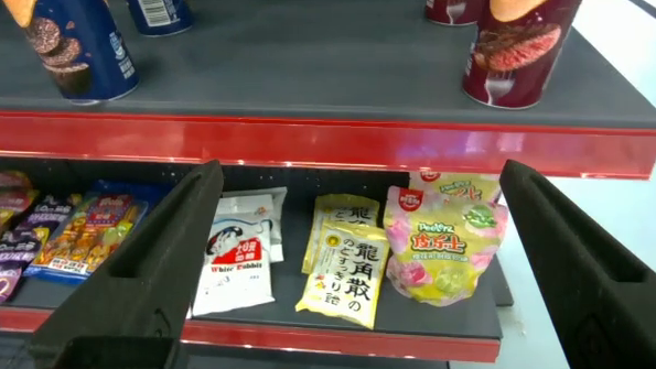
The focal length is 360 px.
**Estimate the camera's range to the point at (389, 230). Tell me briefly.**
Roughly 55.9 centimetres.

**Estimate how far the point at (389, 230) lies from the point at (115, 282) in the physical scene. Tell me briefly.**
50.5 centimetres or so.

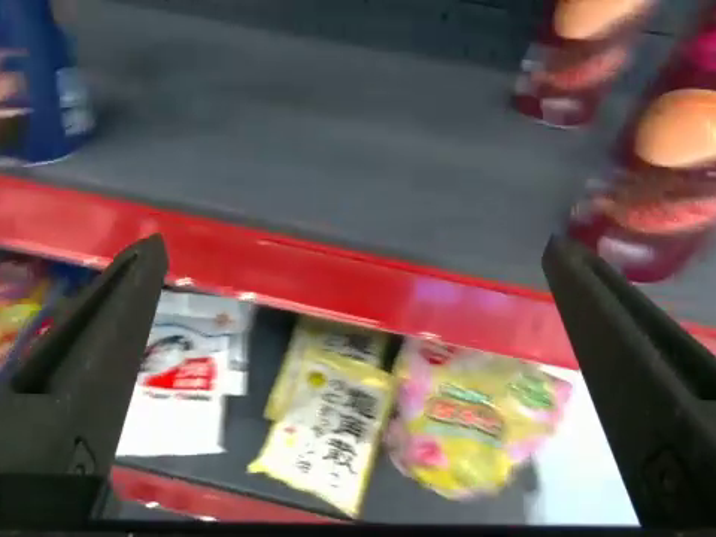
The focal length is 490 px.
**Estimate the camera's range to the point at (67, 157). Tell me briefly.**
Roughly 26.9 centimetres.

**Estimate how far the point at (703, 134) lies from the point at (139, 102) in the physical scene. Tell me briefly.**
32.3 centimetres or so.

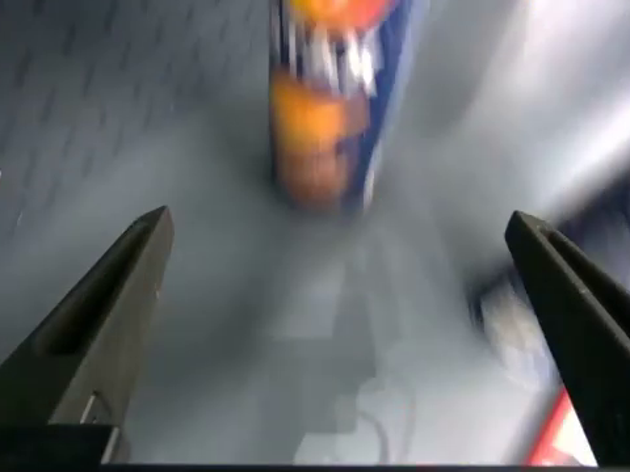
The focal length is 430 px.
**Estimate the camera's range to the point at (63, 178). Tell me briefly.**
Roughly 26.1 centimetres.

**Estimate how far the point at (62, 33) lies from the point at (42, 201) in the physical scene. Tell me briefly.**
9.8 centimetres or so.

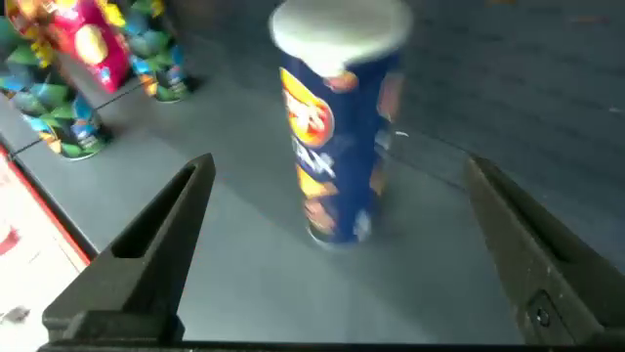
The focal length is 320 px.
**Estimate the camera's range to the point at (151, 154). Tell me briefly.**
Roughly 41.3 centimetres.

**Estimate how far the point at (361, 101) lies from the point at (445, 331) in the physical scene. Tell me briefly.**
20.2 centimetres or so.

